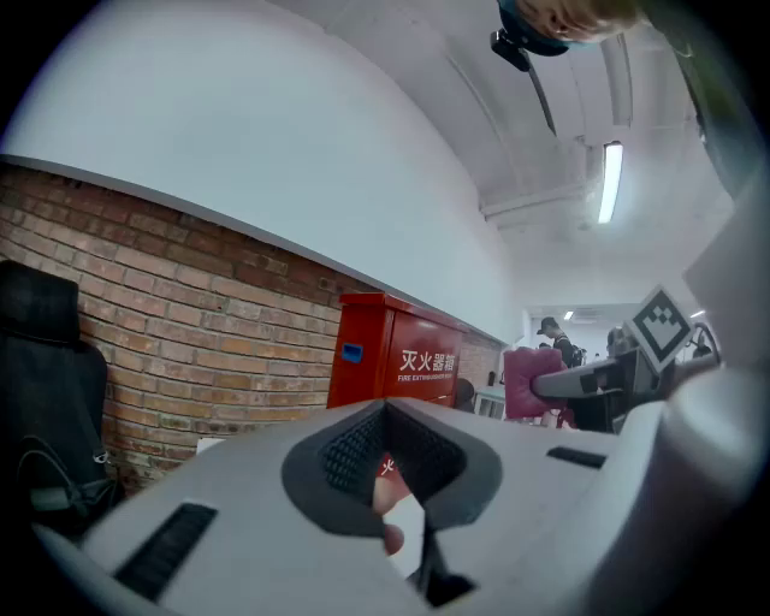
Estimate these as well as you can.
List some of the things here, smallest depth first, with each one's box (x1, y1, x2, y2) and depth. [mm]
pink chair: [504, 348, 574, 427]; 183 mm
red fire extinguisher box: [327, 294, 467, 408]; 341 mm
black office chair: [454, 378, 475, 413]; 1081 mm

